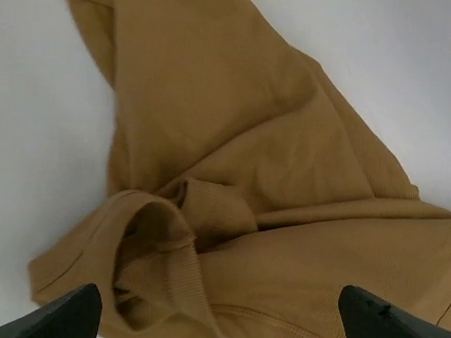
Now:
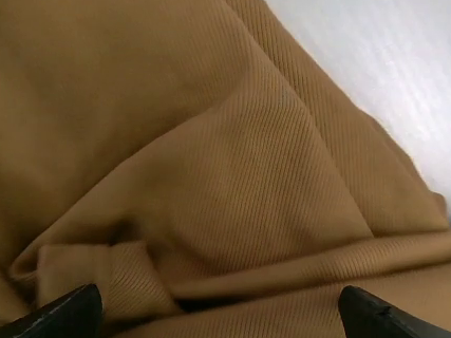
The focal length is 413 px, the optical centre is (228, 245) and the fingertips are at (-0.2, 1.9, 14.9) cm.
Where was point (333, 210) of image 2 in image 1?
[352, 179]
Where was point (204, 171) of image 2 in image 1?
[282, 148]
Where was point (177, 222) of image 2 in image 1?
[262, 178]
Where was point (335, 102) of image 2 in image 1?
[356, 123]
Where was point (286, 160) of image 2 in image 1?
[329, 149]
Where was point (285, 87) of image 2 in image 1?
[332, 108]
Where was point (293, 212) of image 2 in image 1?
[330, 178]
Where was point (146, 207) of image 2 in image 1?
[246, 167]
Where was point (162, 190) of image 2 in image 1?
[256, 157]
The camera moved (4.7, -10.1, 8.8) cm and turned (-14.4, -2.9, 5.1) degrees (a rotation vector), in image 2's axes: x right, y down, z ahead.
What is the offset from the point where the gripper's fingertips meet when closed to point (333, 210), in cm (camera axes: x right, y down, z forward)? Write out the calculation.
In image 1: (352, 179)
Lens distortion: small
With the camera's turn undone = (352, 179) rotated by (14.4, 2.9, -5.1) degrees = (374, 50)
Disparity in y = 50 − 210 = -160 px
Pixels from centre = 50 − 245 = -195 px
Depth = (focal length × move down − pixels from centre × move ahead) ÷ disparity = (413 × (-10.1) − (-195) × 8.8) ÷ (-160) = (-4171.3 − (-1716)) ÷ (-160) = -2455.3 ÷ (-160) = 15.3 cm
Right of the camera = (x − centre x) × depth ÷ focal length = (333 − 228) × 15.3 ÷ 413 = 3.9 cm
Down from the camera = (y − centre y) × depth ÷ focal length = (210 − 245) × 15.3 ÷ 413 = -1.3 cm
Offset = (right, down, depth) − fingertips = (3.9, -1.3, 15.3) − (-0.2, 1.9, 14.9) = (4.1, -3.2, 0.4) cm
Between the fingers? no
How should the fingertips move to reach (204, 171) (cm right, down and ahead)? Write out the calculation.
In image 1: (282, 148)
Lens distortion: small
With the camera's turn undone = (282, 148) rotated by (14.4, 2.9, -5.1) degrees = (295, 22)
Disparity in y = 22 − 171 = -149 px
Pixels from centre = 22 − 245 = -223 px
Depth = (focal length × move down − pixels from centre × move ahead) ÷ disparity = (413 × (-10.1) − (-223) × 8.8) ÷ (-149) = (-4171.3 − (-1962.4)) ÷ (-149) = -2208.9 ÷ (-149) = 14.8 cm
Right of the camera = (x − centre x) × depth ÷ focal length = (204 − 228) × 14.8 ÷ 413 = -0.9 cm
Down from the camera = (y − centre y) × depth ÷ focal length = (171 − 245) × 14.8 ÷ 413 = -2.7 cm
Offset = (right, down, depth) − fingertips = (-0.9, -2.7, 14.8) − (-0.2, 1.9, 14.9) = (-0.7, -4.6, -0.1) cm
Between the fingers? no
